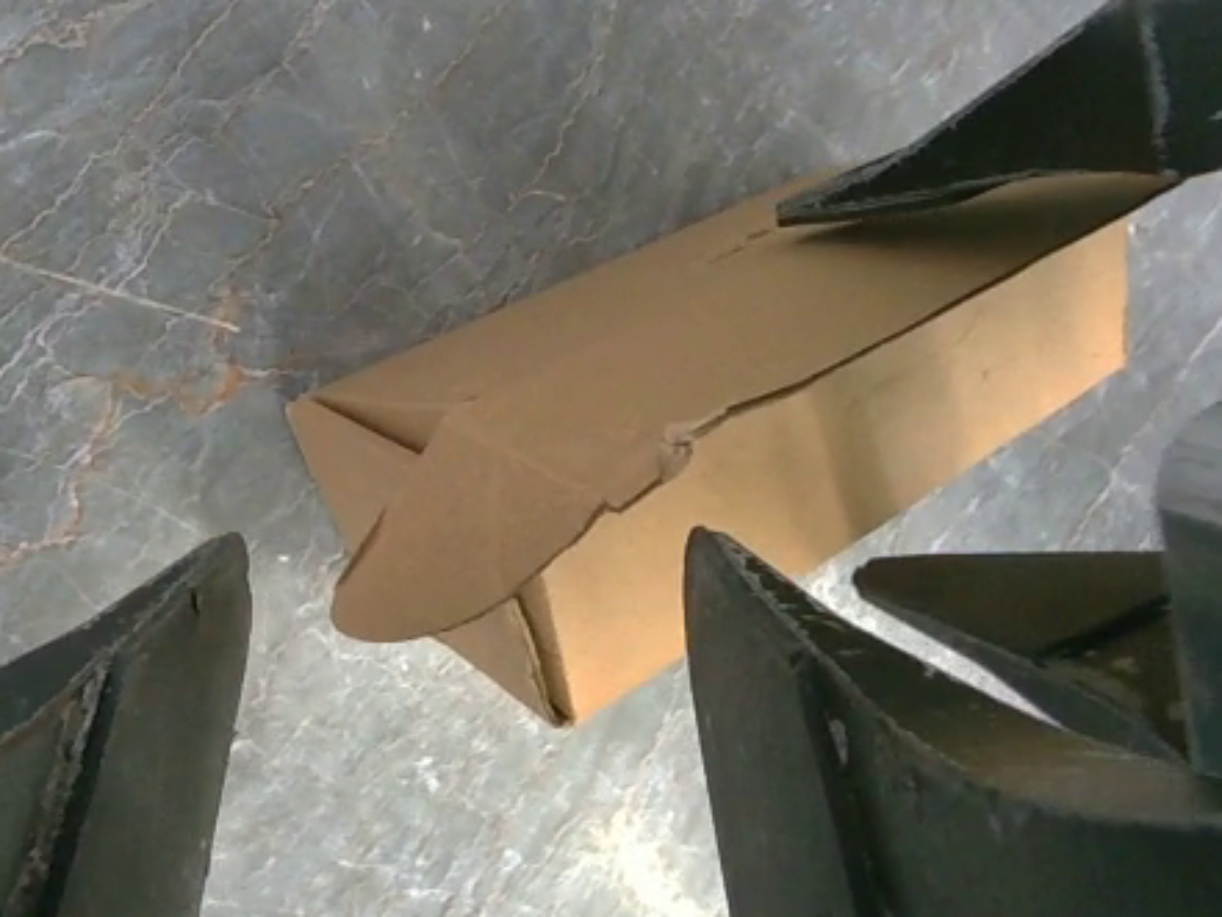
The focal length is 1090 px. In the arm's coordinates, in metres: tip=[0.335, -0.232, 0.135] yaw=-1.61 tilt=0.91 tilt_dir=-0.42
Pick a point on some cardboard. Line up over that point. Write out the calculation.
Cardboard: at (497, 547)
Where the gripper would land: (416, 548)
Gap right in the picture ≈ 0.008 m
Gap up in the picture ≈ 0.001 m
Picture right, in the arm's axes = (cos(yaw), sin(yaw)) = (cos(-1.61), sin(-1.61)) = (-0.039, -0.999)
Picture up, in the arm's axes = (-sin(yaw), cos(yaw)) = (0.999, -0.039)
Move = gap right · picture right + gap up · picture up = 0.008 · (-0.039, -0.999) + 0.001 · (0.999, -0.039) = (0.001, -0.008) m
Goal = tip + move = (0.335, -0.232) + (0.001, -0.008) = (0.336, -0.240) m
Length of the move = √(0.001² + (-0.008)²) = 0.008 m
Lined up already (within 0.02 m)? 0.008 < 0.02, so yes
